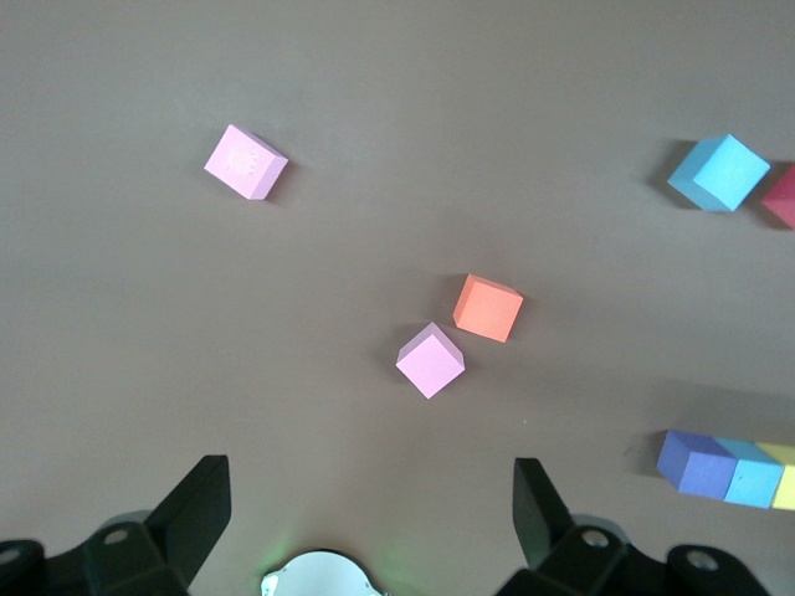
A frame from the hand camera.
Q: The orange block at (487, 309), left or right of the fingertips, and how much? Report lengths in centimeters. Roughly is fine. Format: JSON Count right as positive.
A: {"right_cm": 11}
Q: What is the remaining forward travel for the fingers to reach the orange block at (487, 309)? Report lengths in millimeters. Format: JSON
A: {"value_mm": 414}
